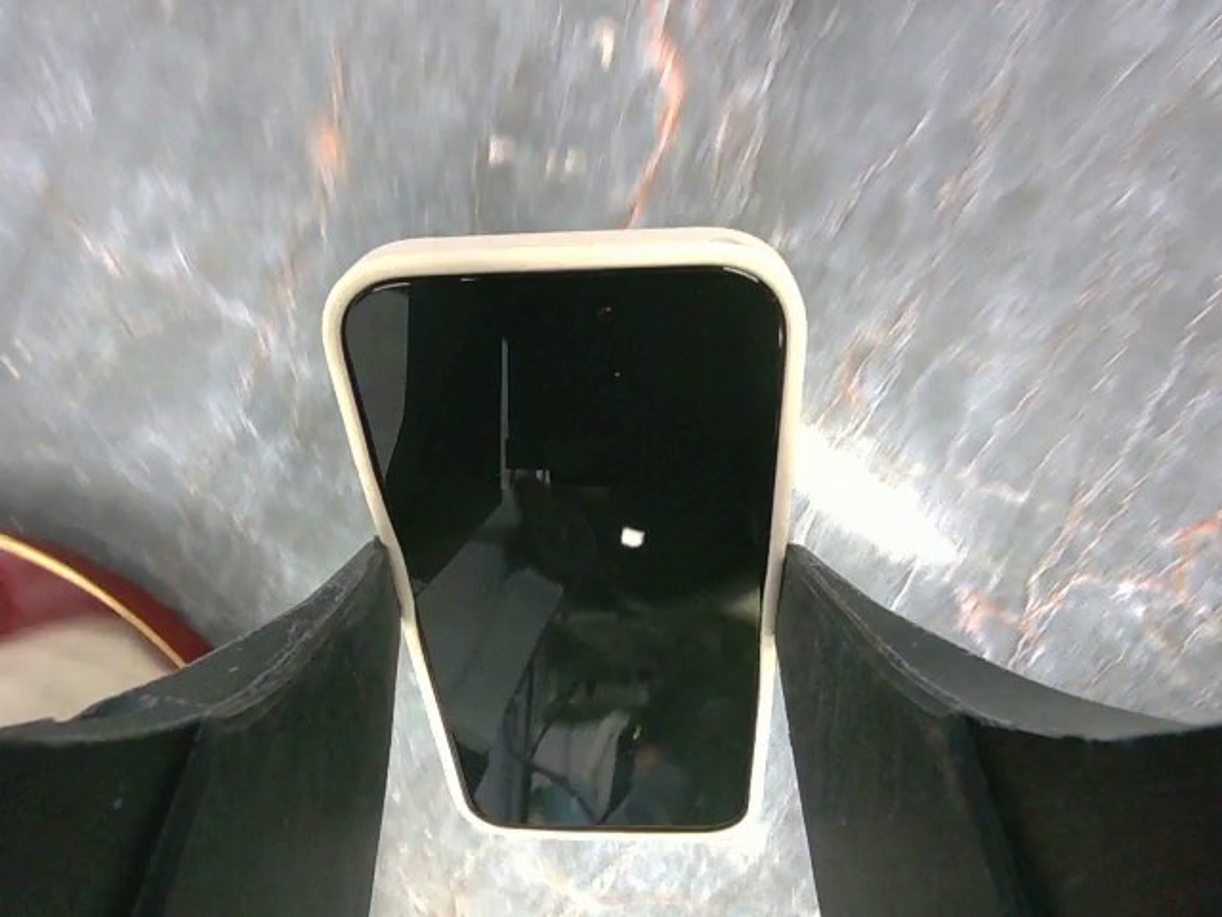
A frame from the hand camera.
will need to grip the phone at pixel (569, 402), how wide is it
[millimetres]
Approximately 75 millimetres.
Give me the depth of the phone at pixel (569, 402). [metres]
That's 0.125 metres.
